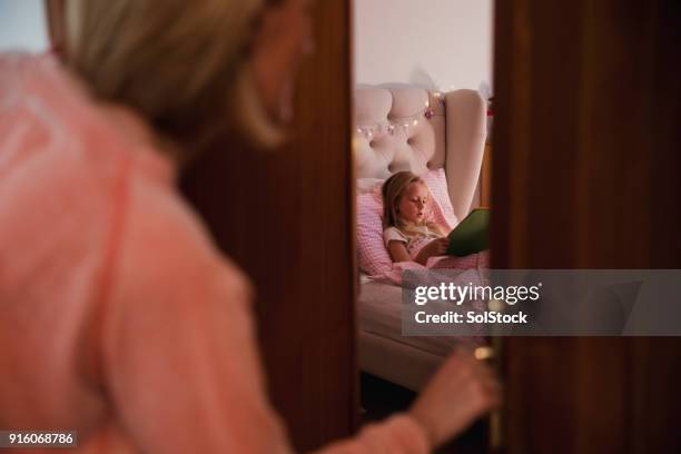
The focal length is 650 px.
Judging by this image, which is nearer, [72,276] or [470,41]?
[72,276]

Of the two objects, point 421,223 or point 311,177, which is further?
point 421,223

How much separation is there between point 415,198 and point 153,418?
94.4 inches

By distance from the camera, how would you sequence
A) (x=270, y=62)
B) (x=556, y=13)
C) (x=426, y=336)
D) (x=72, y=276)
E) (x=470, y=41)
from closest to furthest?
1. (x=72, y=276)
2. (x=270, y=62)
3. (x=556, y=13)
4. (x=426, y=336)
5. (x=470, y=41)

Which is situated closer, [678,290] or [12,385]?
[12,385]

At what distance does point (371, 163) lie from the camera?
3100 mm

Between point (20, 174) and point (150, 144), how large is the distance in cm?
10

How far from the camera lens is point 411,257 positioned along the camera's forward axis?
2742 millimetres

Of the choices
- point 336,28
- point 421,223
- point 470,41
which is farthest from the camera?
point 470,41

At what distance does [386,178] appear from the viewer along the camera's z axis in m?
3.17

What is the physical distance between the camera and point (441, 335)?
7.09 feet

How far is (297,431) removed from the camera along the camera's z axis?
107cm

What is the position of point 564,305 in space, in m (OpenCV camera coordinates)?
(0.32, 0.11, 0.93)

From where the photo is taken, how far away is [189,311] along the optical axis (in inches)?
19.2

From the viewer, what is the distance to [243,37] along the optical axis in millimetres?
564

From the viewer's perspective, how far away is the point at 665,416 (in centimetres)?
97

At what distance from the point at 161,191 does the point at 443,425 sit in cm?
47

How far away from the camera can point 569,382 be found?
36.1 inches

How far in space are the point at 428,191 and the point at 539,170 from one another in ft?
7.06

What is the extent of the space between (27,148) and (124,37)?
120 millimetres

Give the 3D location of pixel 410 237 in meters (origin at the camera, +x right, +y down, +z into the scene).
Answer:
(0.31, 0.05, 2.85)

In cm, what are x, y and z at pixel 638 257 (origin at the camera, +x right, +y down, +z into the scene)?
(43, 4, 95)

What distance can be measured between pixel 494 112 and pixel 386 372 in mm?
1646
